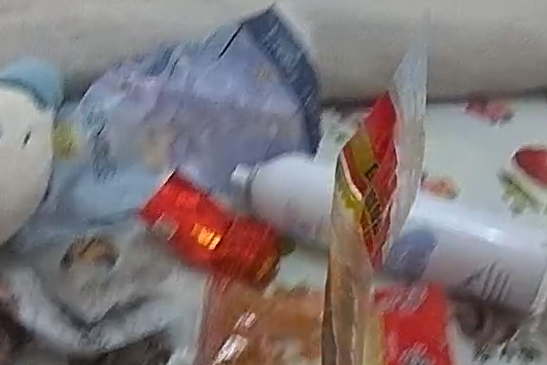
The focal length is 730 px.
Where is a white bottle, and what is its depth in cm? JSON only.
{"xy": [438, 240], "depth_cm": 48.7}
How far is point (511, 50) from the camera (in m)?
0.728
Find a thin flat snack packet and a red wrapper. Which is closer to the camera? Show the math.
Thin flat snack packet: pixel (374, 190), depth ≈ 14.7 cm
Red wrapper: pixel (210, 232), depth ≈ 50.2 cm
Compare the depths: 14.7 < 50.2
Closer: thin flat snack packet
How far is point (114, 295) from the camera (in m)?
0.421
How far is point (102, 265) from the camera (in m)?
0.427
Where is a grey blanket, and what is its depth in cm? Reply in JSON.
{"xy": [147, 8], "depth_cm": 63.2}
